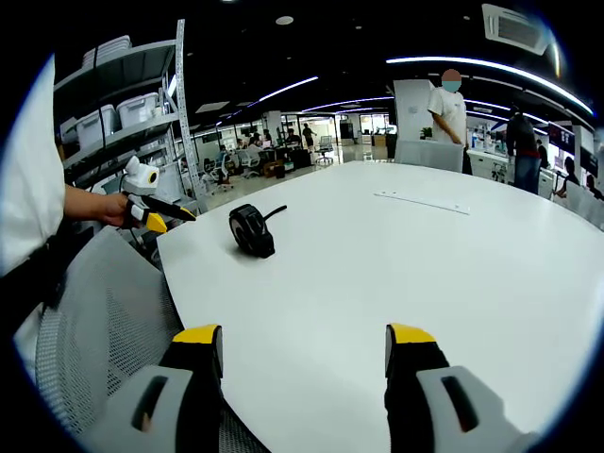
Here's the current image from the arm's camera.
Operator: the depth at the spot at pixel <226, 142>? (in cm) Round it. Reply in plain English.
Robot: The z-distance from the camera to the spot at pixel <226, 142> is 522 cm.
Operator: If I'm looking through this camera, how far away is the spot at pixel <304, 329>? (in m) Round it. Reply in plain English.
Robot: The spot at pixel <304, 329> sits 0.21 m from the camera.
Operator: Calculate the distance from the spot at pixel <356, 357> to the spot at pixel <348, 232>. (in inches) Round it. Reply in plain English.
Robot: The distance of the spot at pixel <356, 357> from the spot at pixel <348, 232> is about 10 in.
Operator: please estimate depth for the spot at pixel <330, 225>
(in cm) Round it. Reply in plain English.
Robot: The range from the camera to the spot at pixel <330, 225> is 43 cm.
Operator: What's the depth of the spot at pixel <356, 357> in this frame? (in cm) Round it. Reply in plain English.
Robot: The spot at pixel <356, 357> sits 16 cm from the camera.
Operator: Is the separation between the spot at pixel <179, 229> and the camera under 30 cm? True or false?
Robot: false
